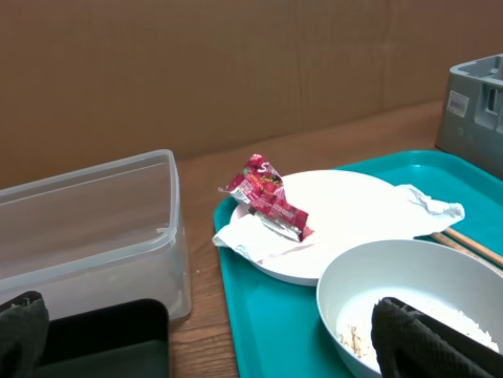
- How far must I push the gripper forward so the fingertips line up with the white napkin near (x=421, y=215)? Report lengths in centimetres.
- The white napkin near (x=421, y=215) is 19.3 cm ahead.
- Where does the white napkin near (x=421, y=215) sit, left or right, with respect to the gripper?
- Confirmed: right.
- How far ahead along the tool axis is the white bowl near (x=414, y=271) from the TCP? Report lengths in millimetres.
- Roughly 134 mm ahead of the tips.
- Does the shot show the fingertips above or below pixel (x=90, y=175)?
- In the shot, the fingertips are below pixel (x=90, y=175).
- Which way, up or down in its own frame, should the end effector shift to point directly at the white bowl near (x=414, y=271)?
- It's down in the gripper's frame.
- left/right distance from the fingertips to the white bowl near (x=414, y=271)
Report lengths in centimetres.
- Just about 15.5 cm right.
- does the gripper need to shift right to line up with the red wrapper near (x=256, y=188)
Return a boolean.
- true
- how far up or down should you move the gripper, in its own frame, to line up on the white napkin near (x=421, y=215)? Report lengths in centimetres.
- It's 8.2 cm down in the gripper's frame.
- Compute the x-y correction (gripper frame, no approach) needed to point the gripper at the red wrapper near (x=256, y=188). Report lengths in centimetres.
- You'd move 5.0 cm right and 9.5 cm down.
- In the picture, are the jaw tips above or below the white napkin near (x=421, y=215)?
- The jaw tips appear below the white napkin near (x=421, y=215) in the picture.
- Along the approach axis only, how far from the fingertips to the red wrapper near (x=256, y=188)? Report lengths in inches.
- Roughly 10.9 in ahead of the tips.
